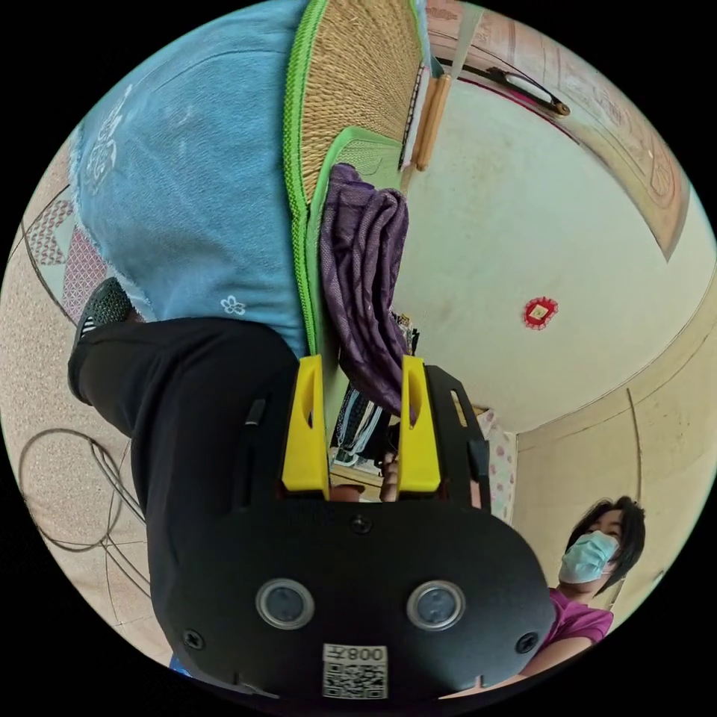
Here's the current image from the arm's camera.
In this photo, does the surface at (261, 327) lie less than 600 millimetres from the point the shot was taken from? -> Yes
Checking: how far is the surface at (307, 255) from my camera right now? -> 265 millimetres
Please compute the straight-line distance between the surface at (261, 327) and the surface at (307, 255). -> 162 millimetres
